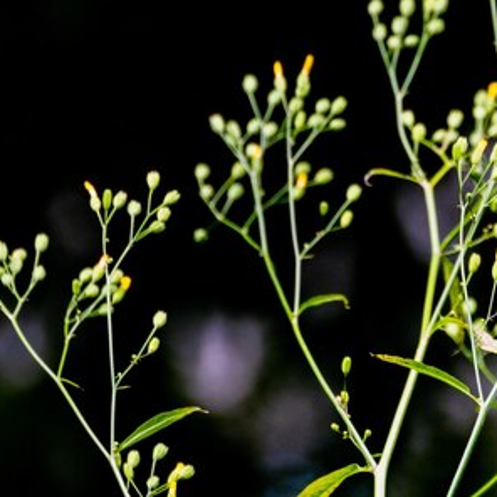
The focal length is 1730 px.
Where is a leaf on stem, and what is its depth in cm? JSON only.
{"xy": [156, 425], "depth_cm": 75.8}
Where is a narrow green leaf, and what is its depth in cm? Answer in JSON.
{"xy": [428, 371], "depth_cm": 72.4}
